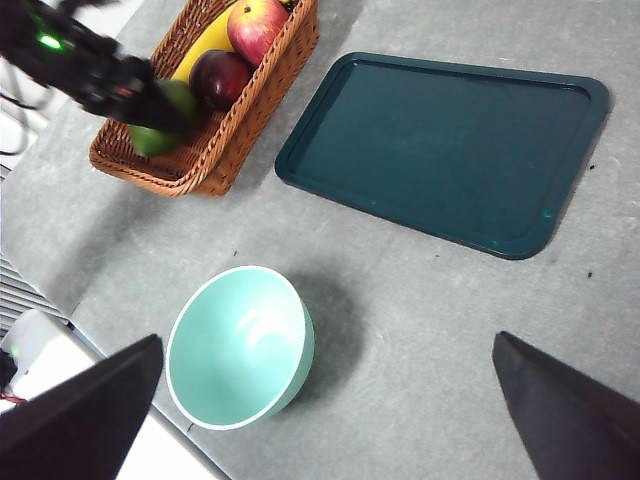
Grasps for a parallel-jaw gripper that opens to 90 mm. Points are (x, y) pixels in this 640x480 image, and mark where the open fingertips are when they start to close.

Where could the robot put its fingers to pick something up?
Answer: [[273, 315], [296, 262]]

